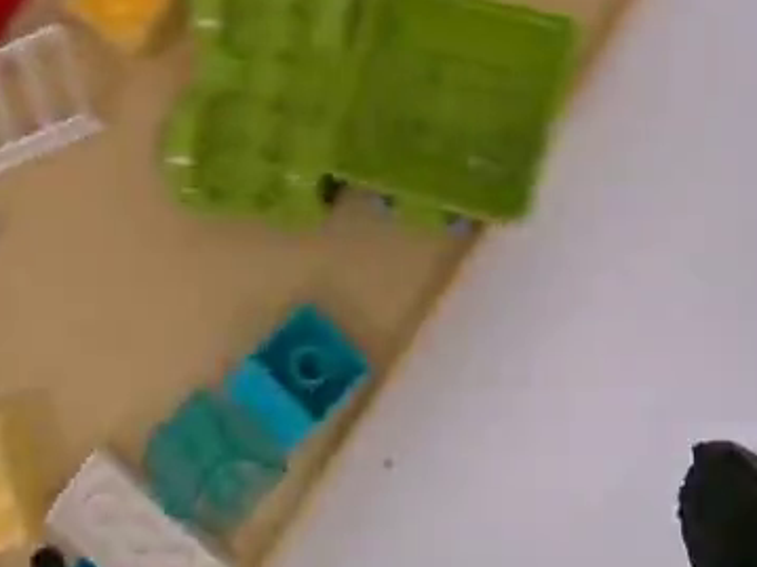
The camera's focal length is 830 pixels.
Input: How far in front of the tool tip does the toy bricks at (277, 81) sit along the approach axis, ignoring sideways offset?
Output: 19.4 centimetres
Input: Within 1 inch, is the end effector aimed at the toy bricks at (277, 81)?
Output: yes
